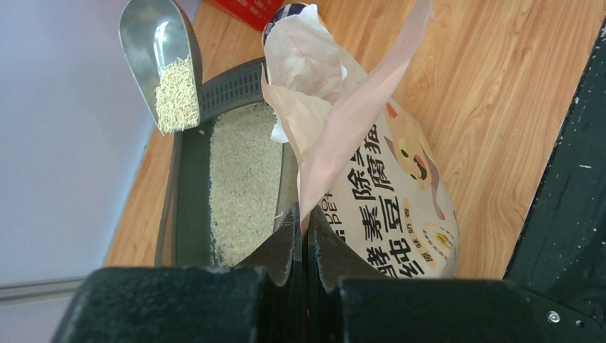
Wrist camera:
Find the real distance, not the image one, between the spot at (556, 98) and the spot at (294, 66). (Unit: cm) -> approximately 31.1 cm
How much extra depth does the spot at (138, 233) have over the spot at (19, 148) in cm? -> approximately 11.4 cm
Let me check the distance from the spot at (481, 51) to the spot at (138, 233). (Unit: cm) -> approximately 70.2 cm
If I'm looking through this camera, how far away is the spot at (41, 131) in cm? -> approximately 56.3 cm
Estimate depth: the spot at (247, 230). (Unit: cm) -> approximately 50.4 cm
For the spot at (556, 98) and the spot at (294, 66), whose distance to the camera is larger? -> the spot at (556, 98)
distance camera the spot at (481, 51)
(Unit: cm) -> approximately 37.9 cm
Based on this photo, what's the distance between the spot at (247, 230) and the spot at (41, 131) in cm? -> approximately 43.4 cm
